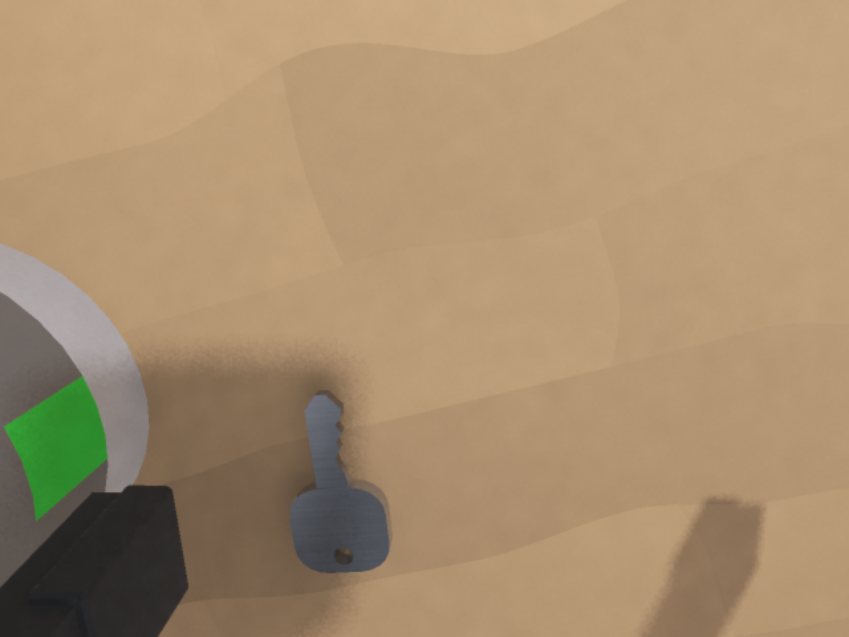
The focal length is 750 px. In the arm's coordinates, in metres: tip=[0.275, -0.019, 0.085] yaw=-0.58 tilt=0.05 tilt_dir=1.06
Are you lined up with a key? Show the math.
Key: at (337, 502)
Spot straight below the gripper: (525, 416)
Error right in the image ≈ -0.036 m
Error up in the image ≈ -0.018 m
Image right, in the arm's axes = (cos(yaw), sin(yaw)) = (cos(-0.58), sin(-0.58)) = (0.836, -0.548)
Image up, in the arm's axes = (-sin(yaw), cos(yaw)) = (0.548, 0.836)
Move = error right × image right + error up × image up = -0.036 × (0.836, -0.548) + (-0.018) × (0.548, 0.836) = (-0.040, 0.005) m
Target = tip + move = (0.275, -0.019) + (-0.040, 0.005) = (0.235, -0.014) m
Length of the move = √((-0.040)² + 0.005²) = 0.040 m
Lined up (within 0.02 m)? 0.040 ≥ 0.02, so no
